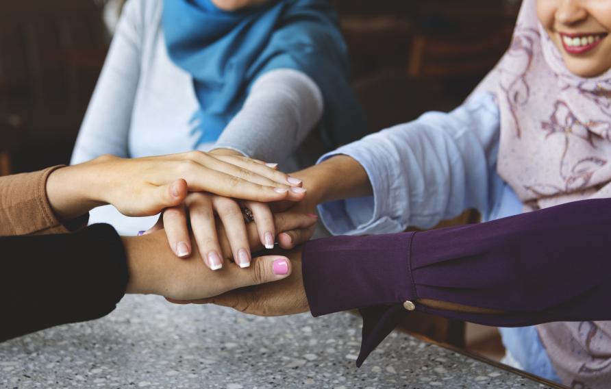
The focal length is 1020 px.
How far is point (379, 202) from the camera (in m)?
1.091
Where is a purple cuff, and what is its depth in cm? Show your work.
Location: (360, 280)
Endpoints: (304, 247), (407, 311)
Size in the image = √((407 - 304)² + (311 - 247)²) = 121 px
Physical size ≈ 10.5 cm
Distance = focal length · physical size / size in the image = 1020 · 10.5 / 121 = 88.5 cm
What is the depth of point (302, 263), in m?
0.900
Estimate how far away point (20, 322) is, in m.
0.792
